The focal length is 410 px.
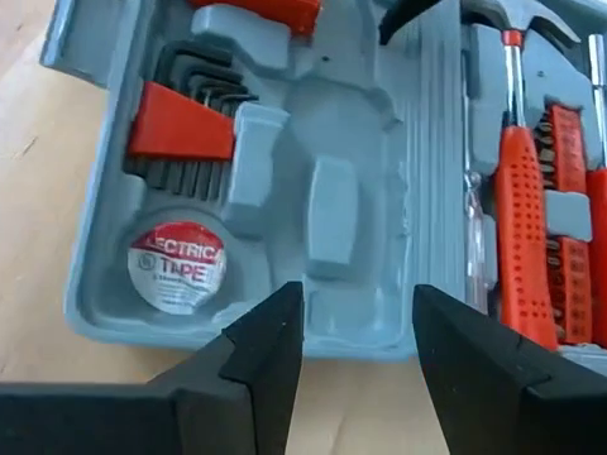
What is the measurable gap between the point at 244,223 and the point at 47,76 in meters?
0.096

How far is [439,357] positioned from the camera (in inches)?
3.40

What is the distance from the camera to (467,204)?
17.8 centimetres

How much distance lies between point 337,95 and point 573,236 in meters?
0.131

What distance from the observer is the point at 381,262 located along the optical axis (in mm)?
170

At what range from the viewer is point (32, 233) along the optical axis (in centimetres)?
14.8

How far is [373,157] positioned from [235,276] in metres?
0.081

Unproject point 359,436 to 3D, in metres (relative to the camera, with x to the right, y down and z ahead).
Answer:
(0.023, 0.084, 0.162)

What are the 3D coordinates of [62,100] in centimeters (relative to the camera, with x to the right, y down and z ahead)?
(-9.3, -4.9, 16.2)

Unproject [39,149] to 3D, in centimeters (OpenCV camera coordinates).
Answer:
(-9.8, -2.9, 15.5)

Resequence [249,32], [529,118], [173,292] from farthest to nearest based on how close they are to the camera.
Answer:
[529,118]
[249,32]
[173,292]

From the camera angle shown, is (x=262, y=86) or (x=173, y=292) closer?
(x=173, y=292)

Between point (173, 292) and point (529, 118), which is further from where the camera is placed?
point (529, 118)

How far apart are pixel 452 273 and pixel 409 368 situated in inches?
1.79

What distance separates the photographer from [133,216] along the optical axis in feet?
0.465

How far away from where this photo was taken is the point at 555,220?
7.42 inches

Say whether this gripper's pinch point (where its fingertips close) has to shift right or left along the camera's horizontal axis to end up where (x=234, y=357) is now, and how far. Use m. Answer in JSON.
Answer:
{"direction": "left", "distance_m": 0.026}

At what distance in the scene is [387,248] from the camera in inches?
6.77

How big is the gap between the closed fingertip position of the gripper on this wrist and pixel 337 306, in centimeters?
5.5

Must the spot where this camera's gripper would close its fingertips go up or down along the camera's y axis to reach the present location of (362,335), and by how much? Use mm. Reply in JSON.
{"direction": "down", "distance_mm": 23}

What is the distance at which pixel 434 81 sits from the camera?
7.43 inches

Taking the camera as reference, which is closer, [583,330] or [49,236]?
[49,236]

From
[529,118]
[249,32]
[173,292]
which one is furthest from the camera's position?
[529,118]

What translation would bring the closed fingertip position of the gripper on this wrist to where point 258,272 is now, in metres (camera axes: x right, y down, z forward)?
(-0.032, -0.003, 0.047)

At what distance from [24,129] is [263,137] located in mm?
88

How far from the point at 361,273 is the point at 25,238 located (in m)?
0.124

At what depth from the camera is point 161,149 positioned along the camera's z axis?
14.7cm
